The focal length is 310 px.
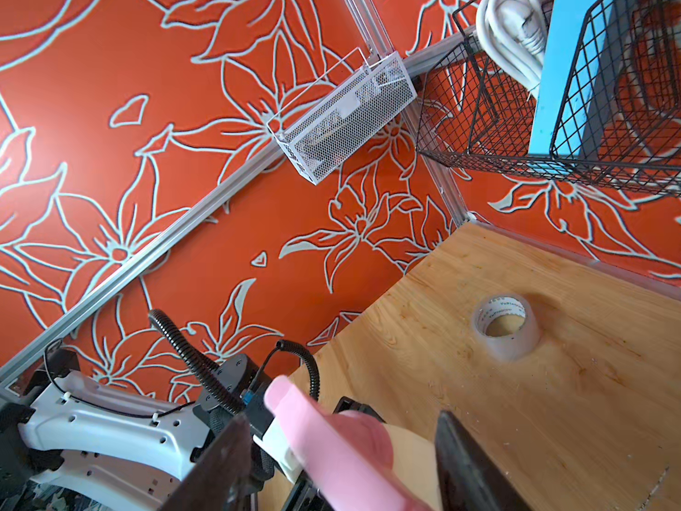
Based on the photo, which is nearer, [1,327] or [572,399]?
[572,399]

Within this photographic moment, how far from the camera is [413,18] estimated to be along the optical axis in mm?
542

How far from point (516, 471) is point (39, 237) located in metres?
0.86

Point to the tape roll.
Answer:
[506,328]

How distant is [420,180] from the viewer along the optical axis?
0.80 metres

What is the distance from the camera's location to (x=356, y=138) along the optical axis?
561 millimetres

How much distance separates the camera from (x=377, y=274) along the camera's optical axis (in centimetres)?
84.6

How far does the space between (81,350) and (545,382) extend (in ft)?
2.90

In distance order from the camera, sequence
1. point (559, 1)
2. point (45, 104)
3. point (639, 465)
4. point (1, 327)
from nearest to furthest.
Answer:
point (559, 1)
point (639, 465)
point (45, 104)
point (1, 327)

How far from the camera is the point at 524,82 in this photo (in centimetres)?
31.6

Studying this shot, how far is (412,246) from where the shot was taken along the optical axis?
2.799ft

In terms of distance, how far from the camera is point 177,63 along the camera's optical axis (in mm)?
577

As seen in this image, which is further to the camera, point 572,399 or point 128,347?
point 128,347

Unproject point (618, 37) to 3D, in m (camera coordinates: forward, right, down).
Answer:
(0.244, 0.224, -0.163)

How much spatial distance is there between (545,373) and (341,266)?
483 millimetres

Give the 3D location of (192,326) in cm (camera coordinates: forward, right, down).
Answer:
(73.7, -34.7, 15.5)

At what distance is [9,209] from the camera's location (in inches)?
22.34

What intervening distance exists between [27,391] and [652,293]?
0.78 m
